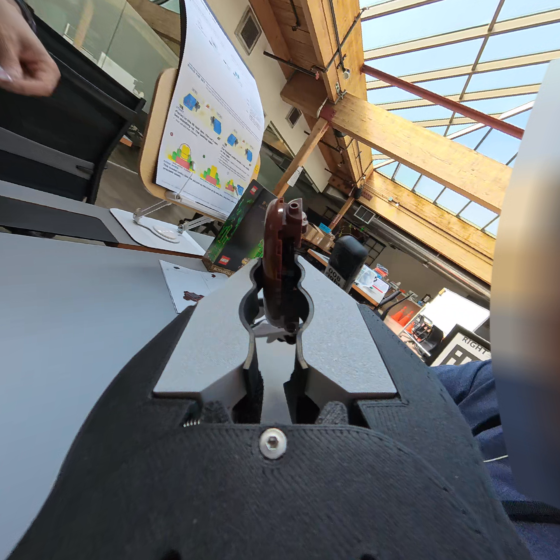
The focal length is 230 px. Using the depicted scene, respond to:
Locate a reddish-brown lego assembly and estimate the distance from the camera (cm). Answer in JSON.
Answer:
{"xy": [280, 260], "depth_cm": 11.8}

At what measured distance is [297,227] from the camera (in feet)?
0.383

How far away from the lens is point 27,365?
221 millimetres

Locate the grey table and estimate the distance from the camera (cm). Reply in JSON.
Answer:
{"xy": [69, 303], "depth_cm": 30.1}

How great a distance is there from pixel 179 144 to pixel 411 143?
4920mm

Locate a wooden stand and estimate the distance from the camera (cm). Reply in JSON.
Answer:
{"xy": [154, 127], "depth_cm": 43.0}

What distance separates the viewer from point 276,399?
0.388m

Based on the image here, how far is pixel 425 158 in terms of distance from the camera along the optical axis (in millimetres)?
4044

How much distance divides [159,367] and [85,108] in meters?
1.323

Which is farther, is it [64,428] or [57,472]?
[64,428]

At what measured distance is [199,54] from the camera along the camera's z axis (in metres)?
0.455

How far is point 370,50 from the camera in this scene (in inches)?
173.29

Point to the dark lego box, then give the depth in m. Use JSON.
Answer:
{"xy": [239, 230], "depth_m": 0.600}

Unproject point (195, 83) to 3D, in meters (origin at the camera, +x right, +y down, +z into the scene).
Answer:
(-0.167, -0.387, 0.463)

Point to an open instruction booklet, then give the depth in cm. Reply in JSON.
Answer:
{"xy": [187, 285], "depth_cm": 50.8}

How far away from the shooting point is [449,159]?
3900 mm

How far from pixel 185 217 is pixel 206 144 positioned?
3.364 meters

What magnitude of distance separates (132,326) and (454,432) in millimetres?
373

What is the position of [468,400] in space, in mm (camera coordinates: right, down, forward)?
(298, 190, 371)

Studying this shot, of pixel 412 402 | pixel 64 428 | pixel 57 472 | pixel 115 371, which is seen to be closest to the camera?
pixel 412 402

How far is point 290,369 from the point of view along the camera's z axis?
1.594ft

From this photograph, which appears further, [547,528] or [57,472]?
[547,528]

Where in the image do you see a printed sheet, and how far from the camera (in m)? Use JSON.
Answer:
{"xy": [212, 115], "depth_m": 0.517}
